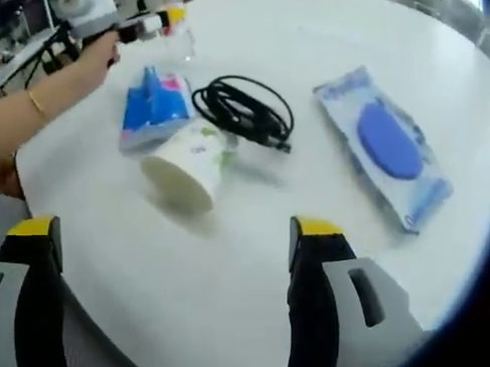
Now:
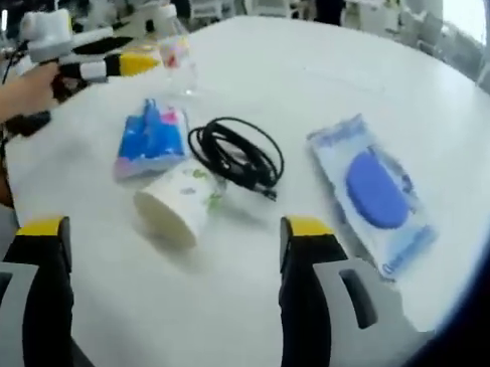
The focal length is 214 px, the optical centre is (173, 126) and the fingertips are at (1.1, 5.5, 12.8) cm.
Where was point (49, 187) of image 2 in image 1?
[57, 171]
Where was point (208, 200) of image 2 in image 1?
[220, 157]
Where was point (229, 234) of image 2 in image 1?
[245, 192]
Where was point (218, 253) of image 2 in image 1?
[235, 213]
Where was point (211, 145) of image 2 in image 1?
[217, 102]
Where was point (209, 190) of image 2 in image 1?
[220, 147]
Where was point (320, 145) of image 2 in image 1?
[327, 97]
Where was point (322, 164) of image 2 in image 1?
[331, 115]
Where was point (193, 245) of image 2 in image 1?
[208, 206]
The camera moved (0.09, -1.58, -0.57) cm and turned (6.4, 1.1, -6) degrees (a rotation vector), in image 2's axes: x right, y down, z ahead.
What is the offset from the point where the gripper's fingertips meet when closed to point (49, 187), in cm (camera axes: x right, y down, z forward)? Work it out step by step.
Match in image 1: (57, 171)
Lens distortion: too large to triangulate
Depth ≈ 28.8 cm
Right of the camera ≈ -19.6 cm
Down from the camera ≈ 9.7 cm
From the fingertips = (right, down, depth) - fingertips = (-19.6, 9.7, 28.8) - (1.1, 5.5, 12.8) = (-20.7, 4.2, 16.0) cm
Would closing now pinch that exact spot? no
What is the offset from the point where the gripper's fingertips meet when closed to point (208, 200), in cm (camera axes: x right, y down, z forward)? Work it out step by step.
Match in image 1: (220, 157)
Lens distortion: too large to triangulate
Depth ≈ 17.4 cm
Right of the camera ≈ 3.0 cm
Down from the camera ≈ 6.3 cm
From the fingertips = (right, down, depth) - fingertips = (3.0, 6.3, 17.4) - (1.1, 5.5, 12.8) = (1.9, 0.8, 4.6) cm
Would closing now pinch that exact spot? no
